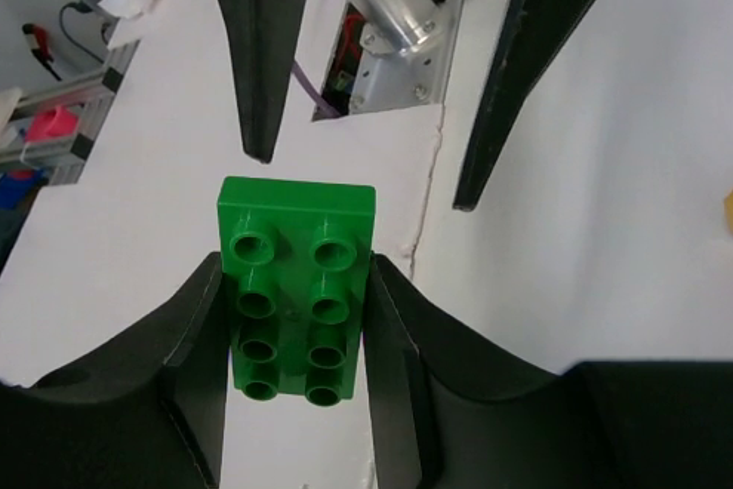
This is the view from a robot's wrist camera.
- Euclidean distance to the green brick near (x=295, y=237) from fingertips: 32mm
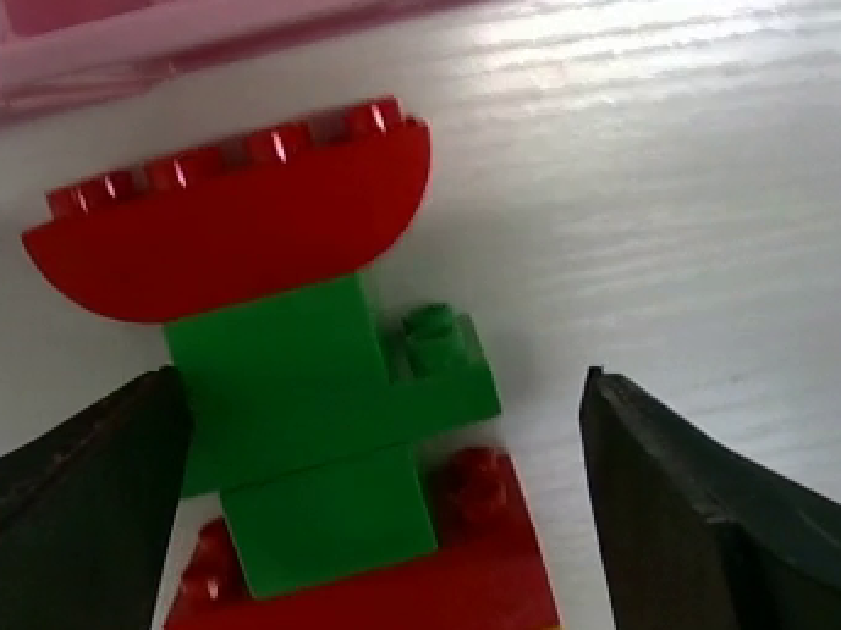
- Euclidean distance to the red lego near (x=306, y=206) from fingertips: 31mm
